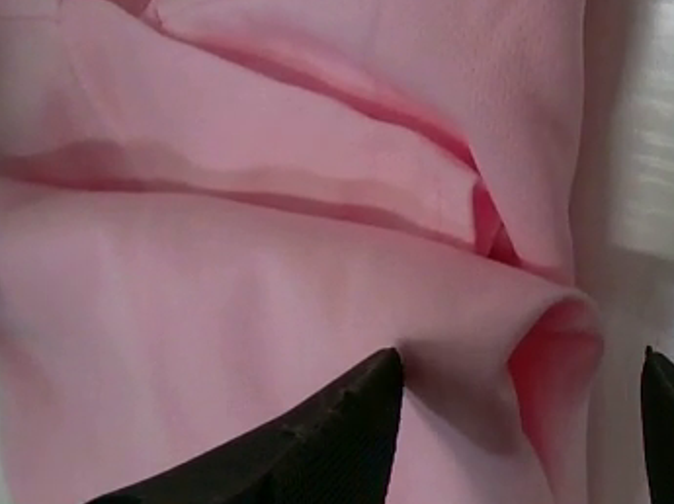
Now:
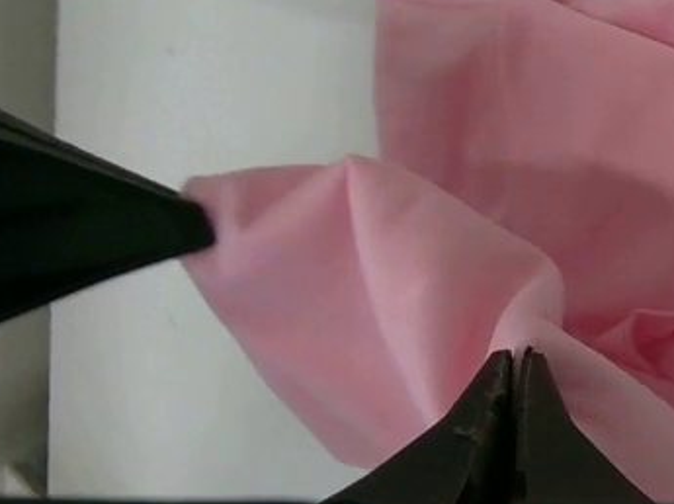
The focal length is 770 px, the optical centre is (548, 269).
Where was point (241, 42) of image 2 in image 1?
out of view
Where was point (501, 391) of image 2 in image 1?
on the gripper
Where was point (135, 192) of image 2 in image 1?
moved
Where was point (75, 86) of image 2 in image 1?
out of view
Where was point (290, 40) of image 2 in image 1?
out of view
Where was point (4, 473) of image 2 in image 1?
out of view
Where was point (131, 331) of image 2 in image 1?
out of view
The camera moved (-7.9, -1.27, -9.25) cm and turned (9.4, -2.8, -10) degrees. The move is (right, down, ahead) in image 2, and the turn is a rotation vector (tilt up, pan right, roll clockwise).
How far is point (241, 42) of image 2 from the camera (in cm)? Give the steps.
In image 1: out of view, so can't triangulate
Depth by eye: about 42.1 cm
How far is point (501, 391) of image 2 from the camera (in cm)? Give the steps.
In image 1: it moves with the camera, so can't triangulate
Depth by eye: about 12.0 cm
